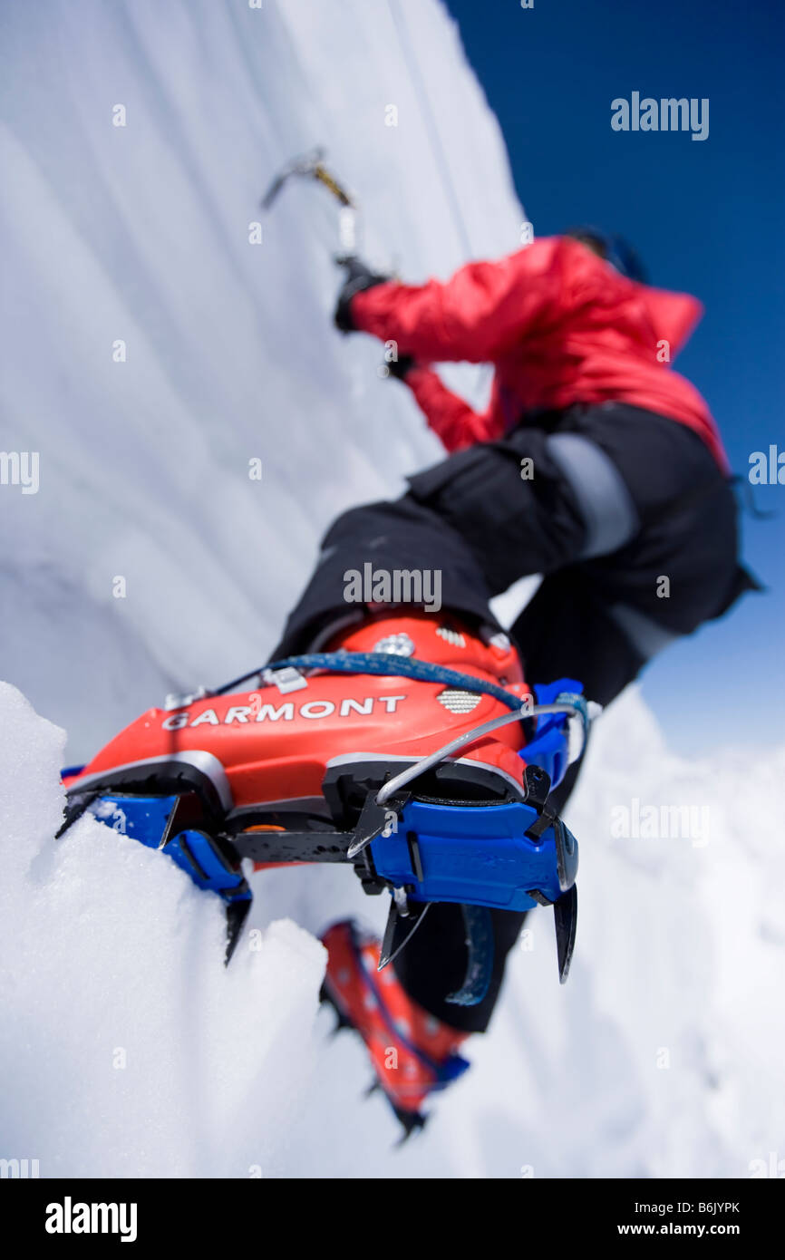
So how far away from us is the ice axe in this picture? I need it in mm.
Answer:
1987 mm
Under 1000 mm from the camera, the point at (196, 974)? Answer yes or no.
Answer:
Yes
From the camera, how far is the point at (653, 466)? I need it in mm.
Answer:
1051 mm
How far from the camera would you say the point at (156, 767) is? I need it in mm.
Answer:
743 mm
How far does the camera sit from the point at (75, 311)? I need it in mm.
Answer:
1366 mm
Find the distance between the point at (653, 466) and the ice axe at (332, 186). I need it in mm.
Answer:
1465 mm
